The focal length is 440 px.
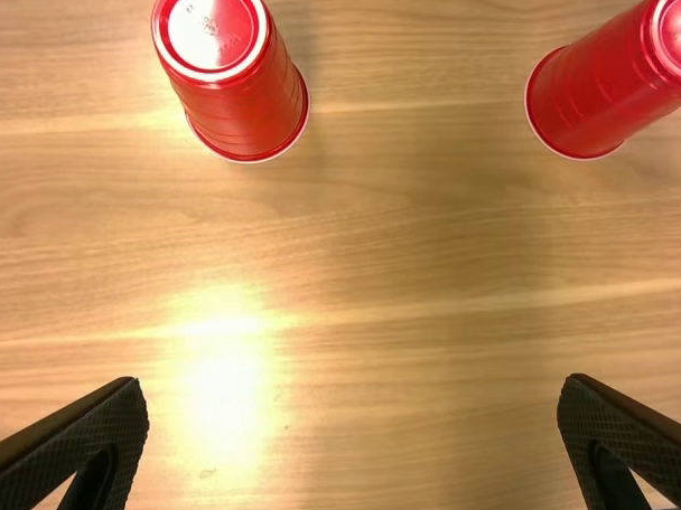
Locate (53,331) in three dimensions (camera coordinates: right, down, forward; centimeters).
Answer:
(-21.7, 5.8, 33.2)

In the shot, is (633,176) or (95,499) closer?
(95,499)

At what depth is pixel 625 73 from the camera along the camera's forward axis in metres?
0.259

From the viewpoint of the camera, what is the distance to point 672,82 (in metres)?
0.245

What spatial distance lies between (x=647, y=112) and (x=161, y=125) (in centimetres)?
34.0

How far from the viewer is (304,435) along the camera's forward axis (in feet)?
1.118

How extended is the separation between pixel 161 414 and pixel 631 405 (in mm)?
338

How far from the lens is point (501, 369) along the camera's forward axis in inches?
13.71

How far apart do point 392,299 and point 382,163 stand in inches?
4.21

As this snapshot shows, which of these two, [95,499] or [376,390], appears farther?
[376,390]

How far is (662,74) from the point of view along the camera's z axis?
0.804 ft

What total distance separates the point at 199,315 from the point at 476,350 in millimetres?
219

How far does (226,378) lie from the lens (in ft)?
1.110

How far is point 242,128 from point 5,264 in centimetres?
21.4

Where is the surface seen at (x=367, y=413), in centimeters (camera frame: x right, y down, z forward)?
(2.2, 12.4, 34.3)

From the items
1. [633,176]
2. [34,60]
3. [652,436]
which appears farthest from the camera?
[633,176]

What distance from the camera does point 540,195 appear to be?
1.150 ft

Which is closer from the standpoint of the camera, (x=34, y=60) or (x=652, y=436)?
(x=652, y=436)

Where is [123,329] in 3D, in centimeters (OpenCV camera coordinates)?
(-16.5, 5.7, 33.5)

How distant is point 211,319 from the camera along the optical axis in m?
0.338

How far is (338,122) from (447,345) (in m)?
0.196

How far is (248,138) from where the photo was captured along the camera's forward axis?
0.299 m

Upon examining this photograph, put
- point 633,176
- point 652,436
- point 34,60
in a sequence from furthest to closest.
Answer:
point 633,176
point 34,60
point 652,436
